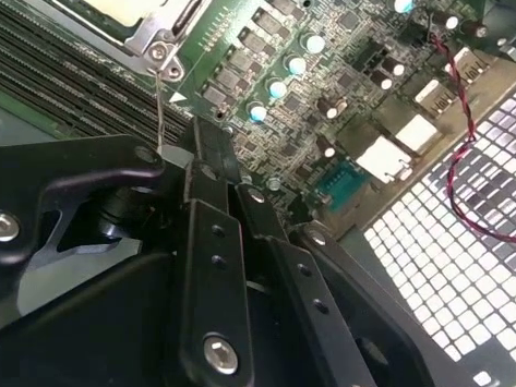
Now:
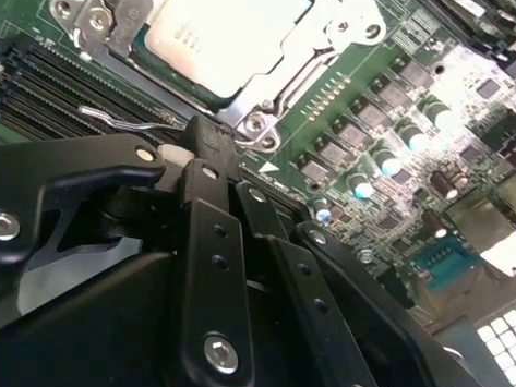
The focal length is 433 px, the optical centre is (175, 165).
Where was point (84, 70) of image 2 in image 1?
[12, 8]
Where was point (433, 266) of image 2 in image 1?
[331, 188]
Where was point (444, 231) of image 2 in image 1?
[332, 151]
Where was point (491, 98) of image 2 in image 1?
[353, 29]
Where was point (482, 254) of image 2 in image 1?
[358, 161]
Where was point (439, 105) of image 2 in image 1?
[311, 34]
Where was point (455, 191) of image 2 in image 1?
[334, 110]
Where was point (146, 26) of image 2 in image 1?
out of view
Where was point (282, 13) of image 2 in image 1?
out of view
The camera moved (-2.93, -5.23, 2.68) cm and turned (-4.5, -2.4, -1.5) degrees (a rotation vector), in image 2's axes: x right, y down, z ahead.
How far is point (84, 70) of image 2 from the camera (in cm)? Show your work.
Match in image 1: (12, 8)
Lens distortion: small
With the camera's turn undone = (12, 8) rotated by (4.5, 2.4, 1.5) degrees = (32, -33)
Parallax in y = -33 - 70 = -103 px
Pixels from centre = -33 - 165 = -198 px
Depth = (focal length × move down - pixels from centre × move ahead) / parallax = (433 × (-5.23) - (-198) × 2.68) / (-103) = (-2264.59 - (-530.64)) / (-103) = -1733.95 / (-103) = 16.8 cm
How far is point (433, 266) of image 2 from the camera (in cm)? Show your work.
Match in image 1: (331, 188)
Lens distortion: small
With the camera's turn undone = (331, 188) rotated by (4.5, 2.4, 1.5) degrees = (351, 158)
Parallax in y = 158 - 266 = -108 px
Pixels from centre = 158 - 165 = -7 px
Depth = (focal length × move down - pixels from centre × move ahead) / parallax = (433 × (-5.23) - (-7) × 2.68) / (-108) = (-2264.59 - (-18.76)) / (-108) = -2245.83 / (-108) = 20.8 cm
